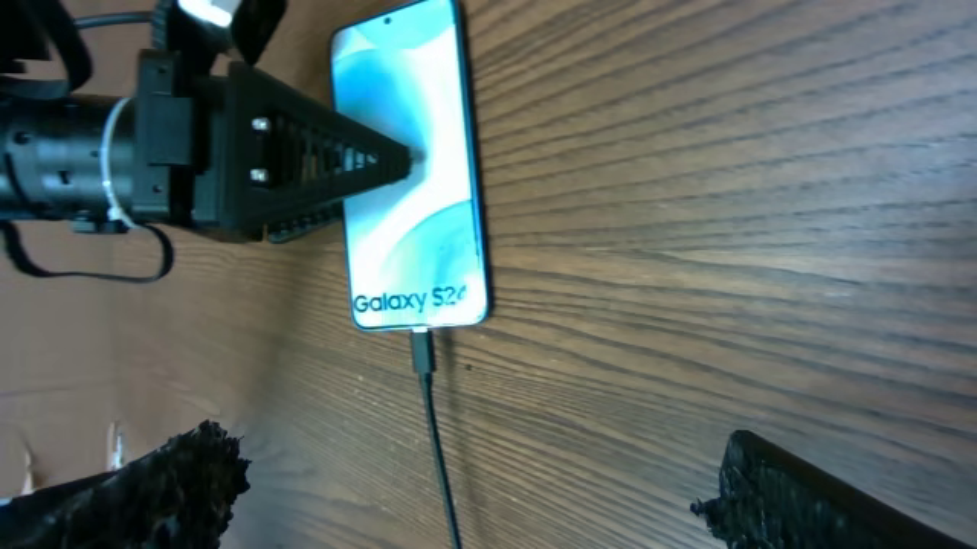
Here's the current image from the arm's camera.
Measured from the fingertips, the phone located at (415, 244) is 0.164 metres away.
